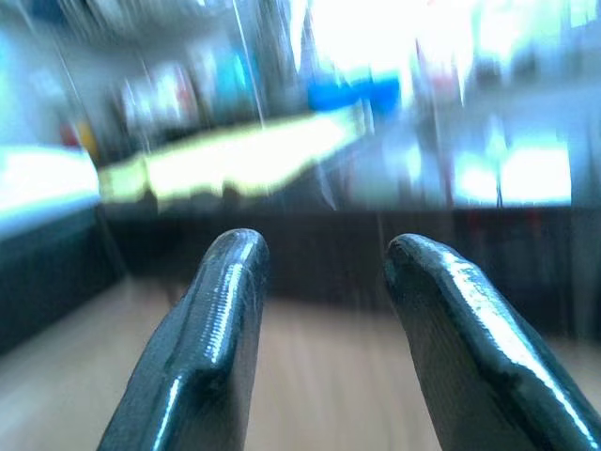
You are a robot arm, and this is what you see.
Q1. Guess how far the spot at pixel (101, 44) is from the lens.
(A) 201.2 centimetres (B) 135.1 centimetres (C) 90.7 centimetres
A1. C

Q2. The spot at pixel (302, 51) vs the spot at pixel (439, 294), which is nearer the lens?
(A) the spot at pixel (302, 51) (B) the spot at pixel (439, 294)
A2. B

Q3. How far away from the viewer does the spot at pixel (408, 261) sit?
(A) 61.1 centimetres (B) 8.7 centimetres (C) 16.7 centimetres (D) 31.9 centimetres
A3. B

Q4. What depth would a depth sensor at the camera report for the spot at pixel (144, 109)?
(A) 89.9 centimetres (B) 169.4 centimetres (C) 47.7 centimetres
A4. A

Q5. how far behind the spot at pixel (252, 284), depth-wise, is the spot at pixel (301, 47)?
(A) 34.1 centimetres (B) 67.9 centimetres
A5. B

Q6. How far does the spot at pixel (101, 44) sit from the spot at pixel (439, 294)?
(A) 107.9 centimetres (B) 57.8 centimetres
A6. A

